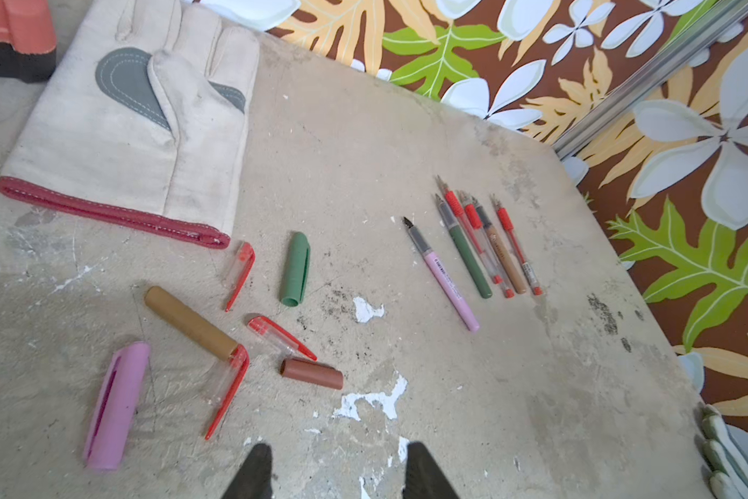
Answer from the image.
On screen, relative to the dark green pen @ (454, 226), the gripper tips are lower.
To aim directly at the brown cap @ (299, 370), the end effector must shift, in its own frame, down.
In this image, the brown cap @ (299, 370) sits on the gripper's left.
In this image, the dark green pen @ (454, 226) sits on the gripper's right.
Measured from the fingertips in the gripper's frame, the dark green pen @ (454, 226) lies 0.127m right, 0.061m down and 0.308m forward.
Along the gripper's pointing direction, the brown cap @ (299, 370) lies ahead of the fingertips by 0.116m.
